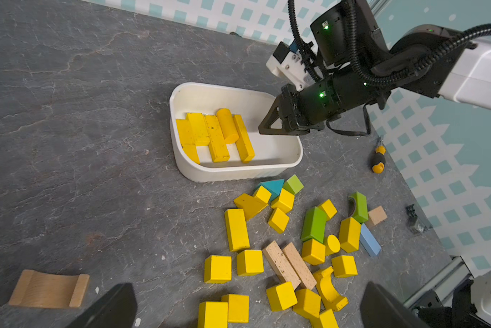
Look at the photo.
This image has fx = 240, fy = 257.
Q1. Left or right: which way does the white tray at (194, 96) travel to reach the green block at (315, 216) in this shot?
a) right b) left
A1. a)

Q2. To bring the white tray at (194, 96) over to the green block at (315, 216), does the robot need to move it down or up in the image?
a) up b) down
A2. b)

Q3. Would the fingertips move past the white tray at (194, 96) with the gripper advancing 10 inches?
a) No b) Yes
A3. a)

